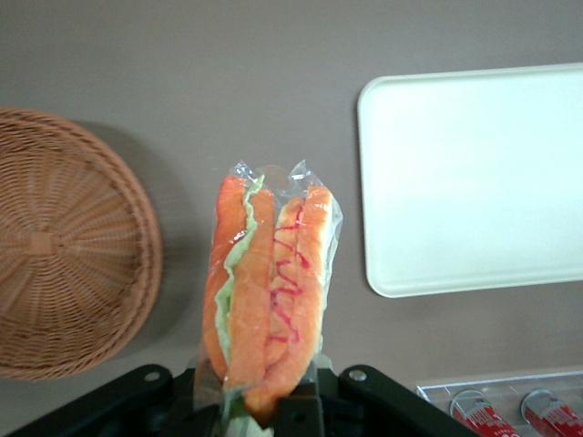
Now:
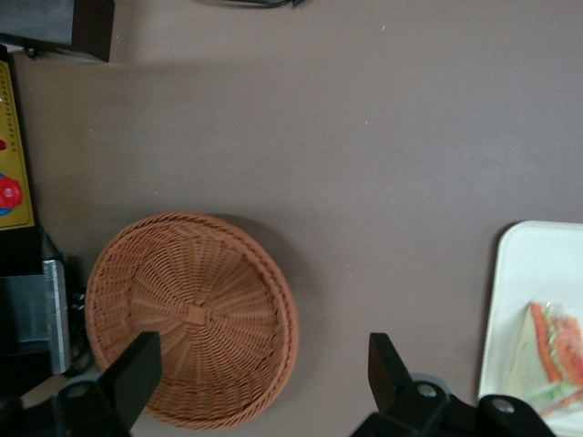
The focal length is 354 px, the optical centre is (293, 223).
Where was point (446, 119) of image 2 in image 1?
out of view
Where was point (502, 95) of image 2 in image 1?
out of view
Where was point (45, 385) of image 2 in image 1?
out of view
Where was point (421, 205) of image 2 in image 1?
[276, 79]
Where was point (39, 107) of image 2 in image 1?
out of view
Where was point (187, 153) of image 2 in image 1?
out of view
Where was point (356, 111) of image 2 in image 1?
out of view
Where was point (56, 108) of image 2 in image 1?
out of view
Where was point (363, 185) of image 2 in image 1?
[210, 64]
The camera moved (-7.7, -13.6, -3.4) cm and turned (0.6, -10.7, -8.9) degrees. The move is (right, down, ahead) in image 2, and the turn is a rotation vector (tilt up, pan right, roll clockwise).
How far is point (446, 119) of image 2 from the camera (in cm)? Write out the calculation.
In image 1: out of view, so can't triangulate
Depth ≈ 42.2 cm
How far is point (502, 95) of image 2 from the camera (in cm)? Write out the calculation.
In image 1: out of view, so can't triangulate
Depth ≈ 40.9 cm
